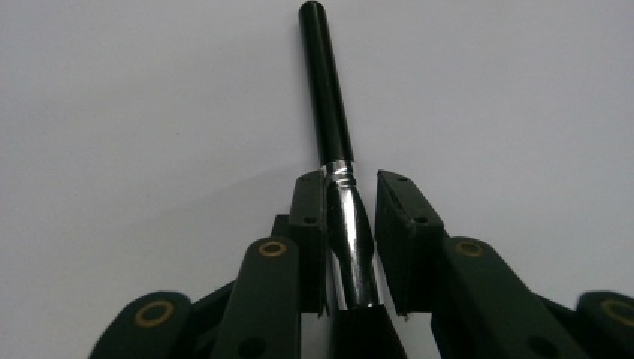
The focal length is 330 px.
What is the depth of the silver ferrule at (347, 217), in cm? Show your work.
Physical size ≈ 4.0 cm
Edge pixels: (339, 160), (360, 307)
Size in pixels = √((360 - 339)² + (307 - 160)²) = 148 px
Depth = focal length · physical size / size in pixels = 330 · 4.0 / 148 = 8.9 cm
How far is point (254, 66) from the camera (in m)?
0.132
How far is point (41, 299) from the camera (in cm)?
9.8
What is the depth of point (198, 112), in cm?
12.3
